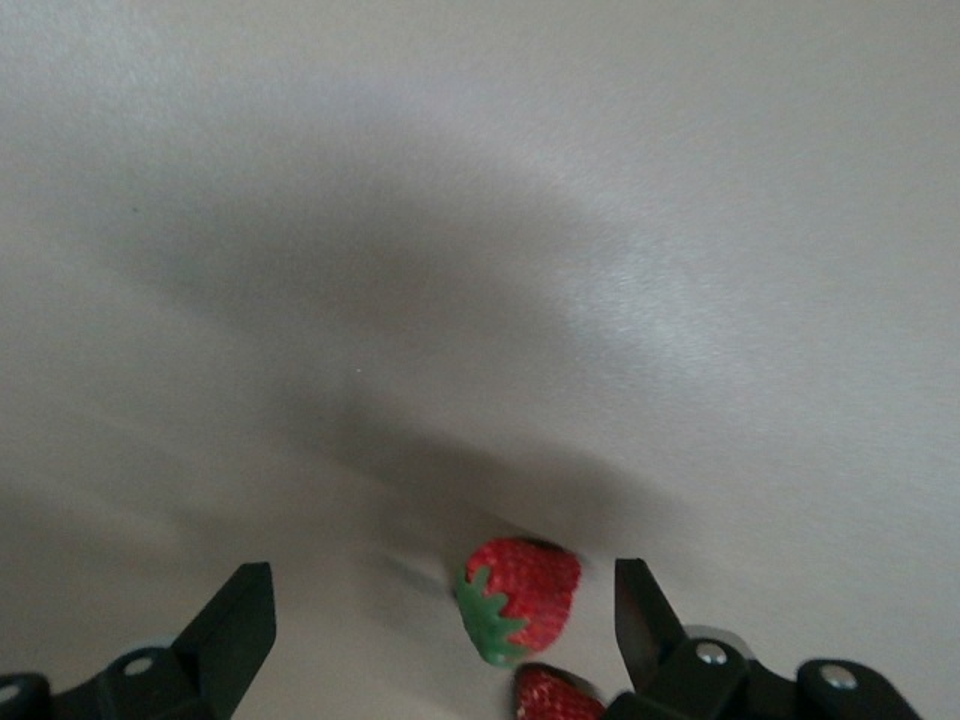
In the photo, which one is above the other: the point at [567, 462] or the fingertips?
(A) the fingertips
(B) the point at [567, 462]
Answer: B
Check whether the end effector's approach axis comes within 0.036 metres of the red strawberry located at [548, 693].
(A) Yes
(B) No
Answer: B
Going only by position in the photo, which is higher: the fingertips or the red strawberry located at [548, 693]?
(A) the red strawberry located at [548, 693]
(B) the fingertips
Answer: B
